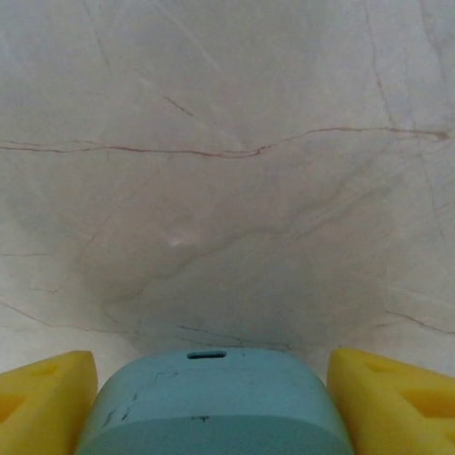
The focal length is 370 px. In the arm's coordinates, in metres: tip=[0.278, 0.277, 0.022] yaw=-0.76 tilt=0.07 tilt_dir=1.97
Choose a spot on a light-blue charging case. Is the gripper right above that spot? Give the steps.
Light-blue charging case: at (225, 402)
Going straight down, the gripper lands at: (212, 341)
Gap right in the image ≈ 0.004 m
Gap up in the image ≈ 0.015 m, ignoring height (the point only appears below the landing spot because of the viewpoint)
Image right, in the arm's axes = (cos(yaw), sin(yaw)) = (cos(-0.76), sin(-0.76)) = (0.725, -0.689)
Image up, in the arm's axes = (-sin(yaw), cos(yaw)) = (0.689, 0.725)
Move = gap right * image right + gap up * image up = 0.004 * (0.725, -0.689) + 0.015 * (0.689, 0.725) = (0.013, 0.008) m
Target = tip + move = (0.278, 0.277) + (0.013, 0.008) = (0.291, 0.285) m
Length of the move = sqrt(0.013^2 + 0.008^2) = 0.015 m
Lined up (within 0.02 m)? 0.015 < 0.02, so yes
